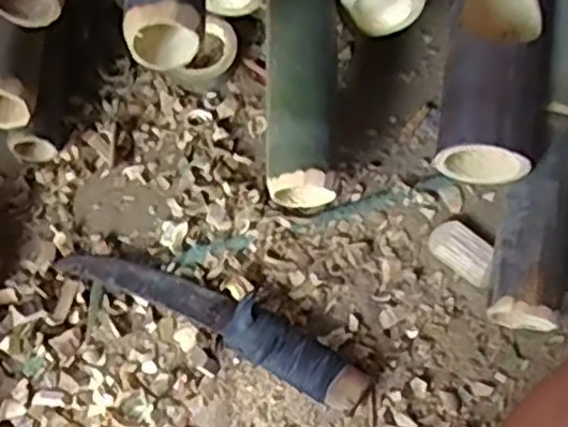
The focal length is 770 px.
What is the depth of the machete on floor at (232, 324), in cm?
67.2
